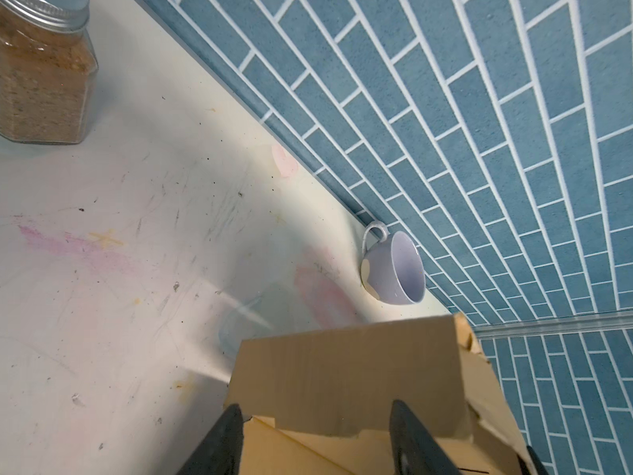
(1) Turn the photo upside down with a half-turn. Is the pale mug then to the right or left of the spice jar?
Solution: left
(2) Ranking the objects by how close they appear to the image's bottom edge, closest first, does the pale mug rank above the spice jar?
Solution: yes
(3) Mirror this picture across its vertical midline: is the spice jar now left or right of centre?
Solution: right
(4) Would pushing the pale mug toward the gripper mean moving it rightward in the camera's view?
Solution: no
